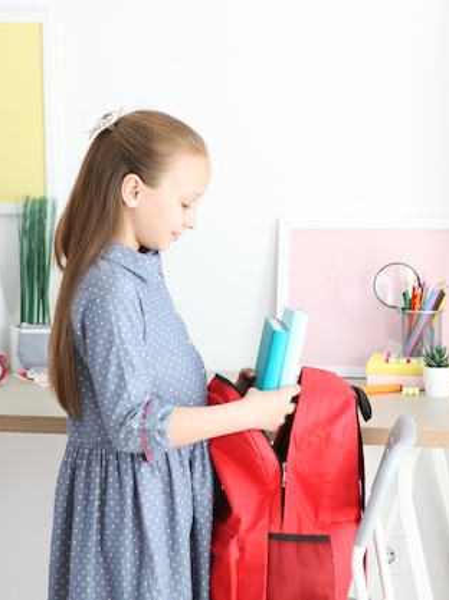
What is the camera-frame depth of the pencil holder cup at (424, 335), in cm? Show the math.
Edges: (418, 310), (418, 357)
True span across the line of sight ≈ 9.5 cm
Span in pixels = 357 - 310 = 47 px
Focal length ≈ 1310 px
Depth = focal length * true span / span in pixels = 1310 * 9.5 / 47 = 264.8 cm
